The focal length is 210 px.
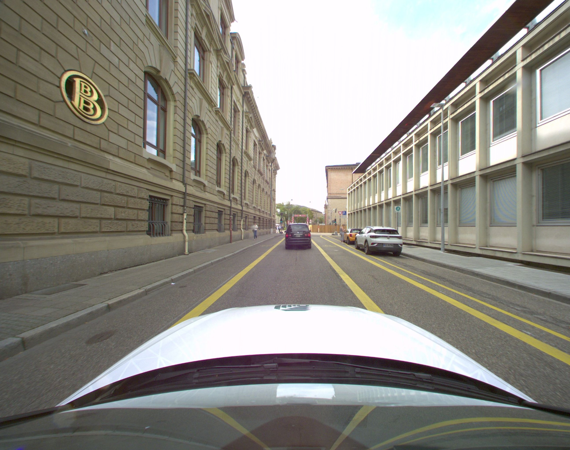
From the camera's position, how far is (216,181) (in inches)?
588

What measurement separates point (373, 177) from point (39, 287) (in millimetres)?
27319

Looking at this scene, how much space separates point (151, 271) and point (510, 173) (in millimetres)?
14452

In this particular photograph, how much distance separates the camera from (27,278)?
14.5ft

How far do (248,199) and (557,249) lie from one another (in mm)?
22570

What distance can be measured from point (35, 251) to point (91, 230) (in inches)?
53.1

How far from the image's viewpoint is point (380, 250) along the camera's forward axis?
1142 cm

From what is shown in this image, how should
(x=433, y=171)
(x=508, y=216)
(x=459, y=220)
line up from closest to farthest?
(x=508, y=216)
(x=459, y=220)
(x=433, y=171)

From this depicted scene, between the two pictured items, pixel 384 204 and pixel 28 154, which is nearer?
pixel 28 154

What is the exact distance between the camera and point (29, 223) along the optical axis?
4433 millimetres

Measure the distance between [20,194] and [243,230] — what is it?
56.3 feet

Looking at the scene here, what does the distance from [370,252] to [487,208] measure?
5.71 meters

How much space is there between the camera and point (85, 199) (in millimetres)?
5625

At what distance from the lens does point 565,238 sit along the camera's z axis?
715 centimetres

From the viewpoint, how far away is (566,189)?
27.3 ft

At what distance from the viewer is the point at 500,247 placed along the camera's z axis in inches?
374

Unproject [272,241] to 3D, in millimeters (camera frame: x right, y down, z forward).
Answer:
(-1677, 1838, 22074)

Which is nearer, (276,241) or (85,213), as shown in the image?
(85,213)

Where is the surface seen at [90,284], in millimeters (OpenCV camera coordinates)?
(-4801, 1457, 5169)

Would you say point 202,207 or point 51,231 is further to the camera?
point 202,207

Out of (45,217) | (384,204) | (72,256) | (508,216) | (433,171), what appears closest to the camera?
(45,217)

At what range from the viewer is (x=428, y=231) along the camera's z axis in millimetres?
14725

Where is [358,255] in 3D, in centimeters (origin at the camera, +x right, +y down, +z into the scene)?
(378, 169, 1149)
